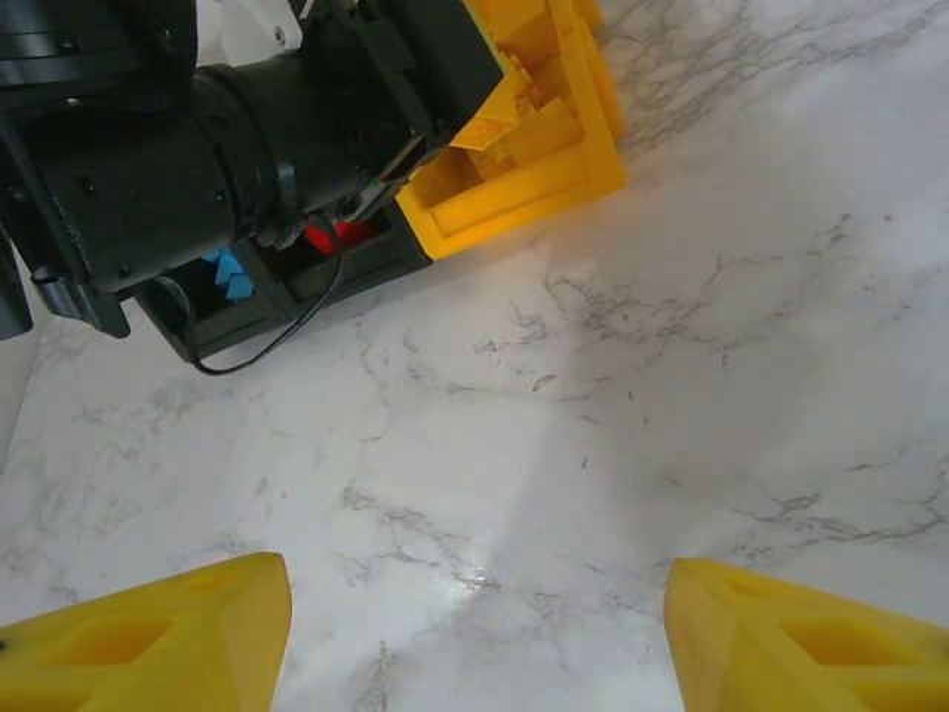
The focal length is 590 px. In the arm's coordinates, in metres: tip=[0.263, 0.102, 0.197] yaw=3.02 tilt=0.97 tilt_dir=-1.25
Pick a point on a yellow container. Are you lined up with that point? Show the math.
Yellow container: at (536, 156)
Where the gripper would land if it went straight down: (723, 603)
Gap right in the image ≈ -0.053 m
Gap up in the image ≈ 0.224 m
Image right, in the arm's axes = (cos(yaw), sin(yaw)) = (cos(3.02), sin(3.02)) = (-0.993, 0.121)
Image up, in the arm's axes = (-sin(yaw), cos(yaw)) = (-0.121, -0.993)
Move = gap right × image right + gap up × image up = -0.053 × (-0.993, 0.121) + 0.224 × (-0.121, -0.993) = (0.026, -0.229) m
Target = tip + move = (0.263, 0.102) + (0.026, -0.229) = (0.289, -0.127) m
Length of the move = √(0.026² + (-0.229)²) = 0.230 m
Lined up (within 0.02 m)? 0.230 ≥ 0.02, so no
